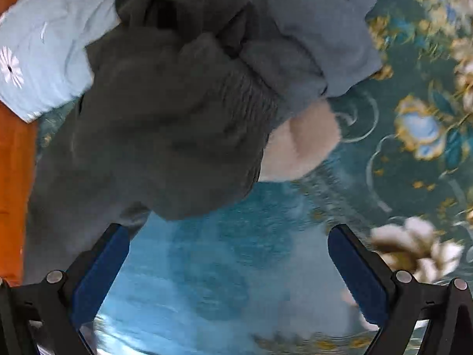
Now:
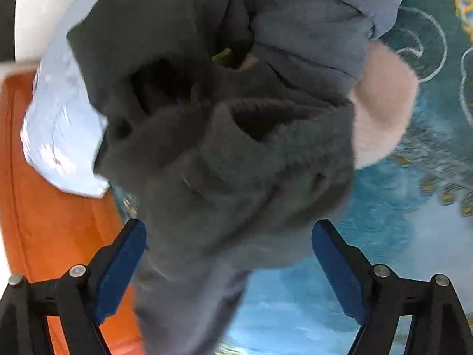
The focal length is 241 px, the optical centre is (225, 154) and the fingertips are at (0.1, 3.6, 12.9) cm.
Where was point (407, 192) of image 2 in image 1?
[299, 215]
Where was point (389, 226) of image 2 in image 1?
[275, 236]
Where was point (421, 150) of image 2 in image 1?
[321, 187]
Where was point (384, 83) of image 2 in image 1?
[315, 128]
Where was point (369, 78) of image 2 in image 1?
[306, 119]
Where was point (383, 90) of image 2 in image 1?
[311, 133]
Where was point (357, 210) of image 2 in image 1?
[254, 215]
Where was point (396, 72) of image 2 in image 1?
[327, 126]
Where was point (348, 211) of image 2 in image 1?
[247, 212]
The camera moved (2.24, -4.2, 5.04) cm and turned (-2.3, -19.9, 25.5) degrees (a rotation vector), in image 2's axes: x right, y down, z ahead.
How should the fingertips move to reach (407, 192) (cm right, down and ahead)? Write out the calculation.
In image 1: (299, 215)
Lens distortion: too large to triangulate
Depth ≈ 19.2 cm
Right of the camera ≈ 18.7 cm
Down from the camera ≈ 3.9 cm
From the fingertips = (right, down, depth) - fingertips = (18.7, 3.9, 19.2) - (0.1, 3.6, 12.9) = (18.6, 0.3, 6.3) cm
Is that point where the fingertips would close? no
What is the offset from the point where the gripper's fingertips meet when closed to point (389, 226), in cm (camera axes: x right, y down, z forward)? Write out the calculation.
In image 1: (275, 236)
Lens distortion: too large to triangulate
Depth ≈ 20.9 cm
Right of the camera ≈ 17.9 cm
Down from the camera ≈ 7.8 cm
From the fingertips = (right, down, depth) - fingertips = (17.9, 7.8, 20.9) - (0.1, 3.6, 12.9) = (17.8, 4.2, 8.0) cm
Is that point where the fingertips would close? no
